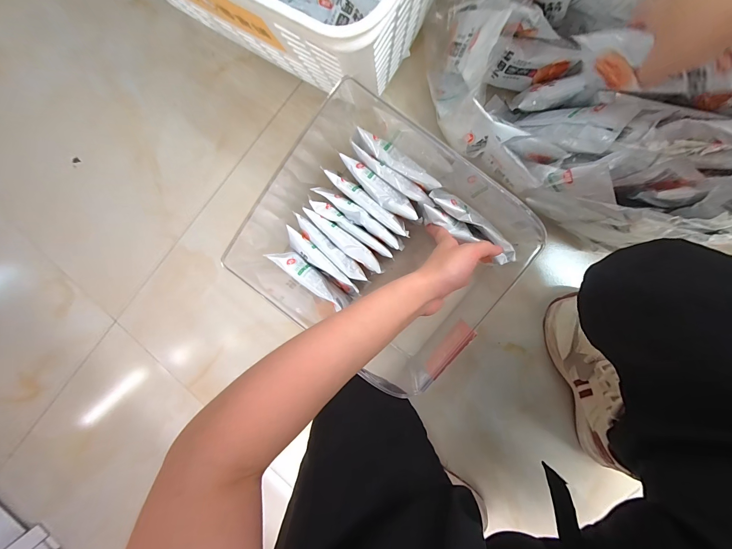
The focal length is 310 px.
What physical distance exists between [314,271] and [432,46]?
34.7 cm

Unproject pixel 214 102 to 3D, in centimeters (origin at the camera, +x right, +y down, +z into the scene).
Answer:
(-23.9, -27.2, 48.5)

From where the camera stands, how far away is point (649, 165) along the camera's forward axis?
0.927 feet

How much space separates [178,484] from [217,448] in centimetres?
2.6

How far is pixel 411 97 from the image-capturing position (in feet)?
1.484

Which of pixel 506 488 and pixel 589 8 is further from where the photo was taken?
pixel 506 488

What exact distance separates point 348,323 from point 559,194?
0.925 feet

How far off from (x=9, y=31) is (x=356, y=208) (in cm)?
64.5

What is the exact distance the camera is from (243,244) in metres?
0.406

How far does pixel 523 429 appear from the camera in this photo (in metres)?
0.476

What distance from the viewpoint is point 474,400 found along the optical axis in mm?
483

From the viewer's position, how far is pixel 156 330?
1.704 ft

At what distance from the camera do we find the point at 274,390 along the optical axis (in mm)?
209

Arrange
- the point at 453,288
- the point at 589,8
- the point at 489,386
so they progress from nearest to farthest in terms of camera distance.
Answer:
the point at 453,288
the point at 589,8
the point at 489,386

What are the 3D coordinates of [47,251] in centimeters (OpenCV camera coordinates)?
(-52.9, -3.8, 51.0)

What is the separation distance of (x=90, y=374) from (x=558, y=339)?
2.710ft

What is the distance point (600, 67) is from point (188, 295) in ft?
2.003

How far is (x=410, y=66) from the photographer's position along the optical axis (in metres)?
0.436

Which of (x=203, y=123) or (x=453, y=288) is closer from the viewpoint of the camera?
(x=453, y=288)

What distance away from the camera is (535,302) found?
0.457 meters

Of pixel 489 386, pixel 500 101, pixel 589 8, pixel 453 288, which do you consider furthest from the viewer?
pixel 489 386

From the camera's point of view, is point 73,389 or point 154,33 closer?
point 154,33

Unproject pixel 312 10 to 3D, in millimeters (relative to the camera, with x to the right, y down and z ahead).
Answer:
(-68, -336, 391)
